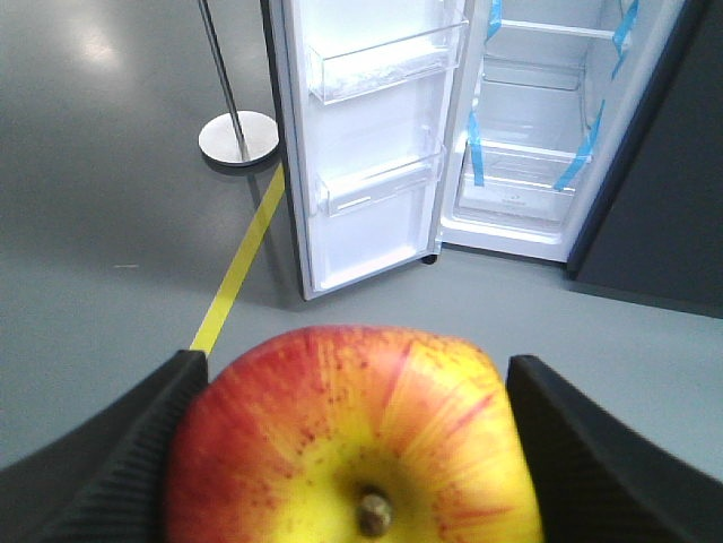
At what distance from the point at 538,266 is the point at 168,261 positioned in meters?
1.039

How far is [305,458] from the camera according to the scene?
0.089 m

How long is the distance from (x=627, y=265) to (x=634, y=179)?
28.2 cm

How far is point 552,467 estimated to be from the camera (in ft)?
0.296

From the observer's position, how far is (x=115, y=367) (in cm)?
137.1

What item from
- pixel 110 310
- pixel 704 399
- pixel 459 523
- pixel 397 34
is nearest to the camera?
pixel 459 523

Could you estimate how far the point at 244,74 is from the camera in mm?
2225

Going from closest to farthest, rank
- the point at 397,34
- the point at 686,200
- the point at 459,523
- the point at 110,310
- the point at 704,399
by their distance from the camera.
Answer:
1. the point at 459,523
2. the point at 397,34
3. the point at 686,200
4. the point at 704,399
5. the point at 110,310

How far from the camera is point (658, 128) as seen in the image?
1.107 m

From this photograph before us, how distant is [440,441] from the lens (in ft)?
0.295

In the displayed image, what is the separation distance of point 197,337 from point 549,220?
0.972 m

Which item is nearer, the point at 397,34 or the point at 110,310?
the point at 397,34

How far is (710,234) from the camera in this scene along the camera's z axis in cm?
127.0

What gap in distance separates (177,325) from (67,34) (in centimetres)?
170.4

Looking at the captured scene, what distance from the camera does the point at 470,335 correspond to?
1.413m

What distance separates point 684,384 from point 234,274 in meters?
1.163

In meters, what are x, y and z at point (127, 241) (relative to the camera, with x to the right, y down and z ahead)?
(-0.682, -0.035, 1.644)

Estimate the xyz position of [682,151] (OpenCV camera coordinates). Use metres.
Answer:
(0.646, -0.205, 1.128)

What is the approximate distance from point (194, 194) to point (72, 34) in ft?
4.070

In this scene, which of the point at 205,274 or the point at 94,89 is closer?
the point at 205,274

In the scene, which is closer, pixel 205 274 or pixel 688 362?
pixel 688 362

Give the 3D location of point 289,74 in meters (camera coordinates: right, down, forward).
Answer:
(-0.117, -0.298, 0.932)

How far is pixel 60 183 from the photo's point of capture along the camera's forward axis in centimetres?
181.1
